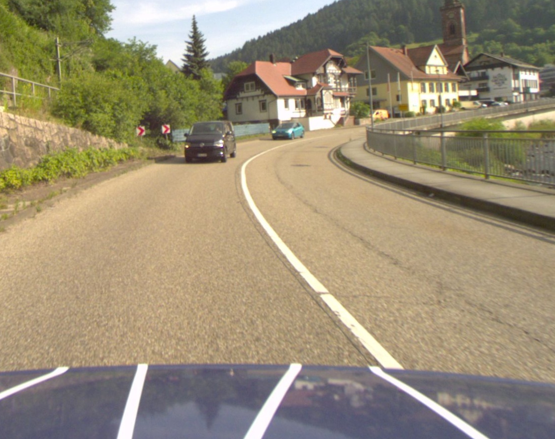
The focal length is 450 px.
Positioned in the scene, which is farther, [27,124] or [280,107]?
[280,107]

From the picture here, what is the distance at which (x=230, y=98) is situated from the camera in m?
62.7

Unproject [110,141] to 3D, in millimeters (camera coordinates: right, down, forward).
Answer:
(-7442, -3365, 19088)

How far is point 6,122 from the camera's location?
33.6ft

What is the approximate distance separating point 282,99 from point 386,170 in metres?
44.2

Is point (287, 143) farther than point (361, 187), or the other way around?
point (287, 143)

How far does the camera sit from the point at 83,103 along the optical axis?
16.0 meters

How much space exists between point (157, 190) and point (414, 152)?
948cm

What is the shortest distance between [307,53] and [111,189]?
6021 centimetres

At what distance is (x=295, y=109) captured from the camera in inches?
2417

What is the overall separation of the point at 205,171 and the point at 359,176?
5.46 metres

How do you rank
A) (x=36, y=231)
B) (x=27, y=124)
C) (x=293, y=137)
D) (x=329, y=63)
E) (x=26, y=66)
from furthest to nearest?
1. (x=329, y=63)
2. (x=293, y=137)
3. (x=26, y=66)
4. (x=27, y=124)
5. (x=36, y=231)

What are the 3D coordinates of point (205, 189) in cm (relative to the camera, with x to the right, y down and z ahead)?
(-207, -80, 1279)

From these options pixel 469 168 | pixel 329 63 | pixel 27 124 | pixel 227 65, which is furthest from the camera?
pixel 227 65

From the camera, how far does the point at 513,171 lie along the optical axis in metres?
11.9

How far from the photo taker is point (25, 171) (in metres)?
10.9

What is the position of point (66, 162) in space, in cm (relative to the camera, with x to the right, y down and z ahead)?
(-624, -156, 1241)

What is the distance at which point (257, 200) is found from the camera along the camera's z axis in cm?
1122

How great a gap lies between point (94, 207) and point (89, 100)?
815 cm

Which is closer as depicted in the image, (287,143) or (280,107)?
(287,143)

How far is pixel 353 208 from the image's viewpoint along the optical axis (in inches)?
422

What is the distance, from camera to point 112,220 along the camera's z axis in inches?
328

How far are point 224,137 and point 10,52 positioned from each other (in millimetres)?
22462
